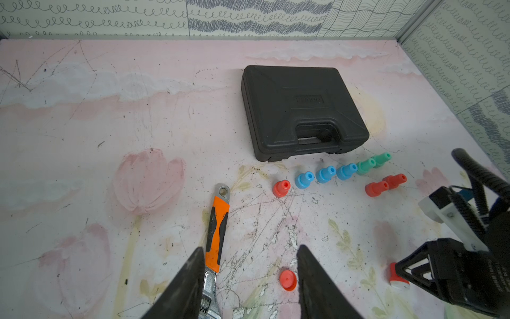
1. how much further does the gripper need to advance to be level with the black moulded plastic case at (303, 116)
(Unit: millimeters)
271 mm
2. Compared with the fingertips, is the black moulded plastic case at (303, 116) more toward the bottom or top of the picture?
top
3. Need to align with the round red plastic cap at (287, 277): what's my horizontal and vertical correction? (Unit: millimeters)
57 mm right, 199 mm down
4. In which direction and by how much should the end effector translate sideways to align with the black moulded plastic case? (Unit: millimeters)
99 mm right
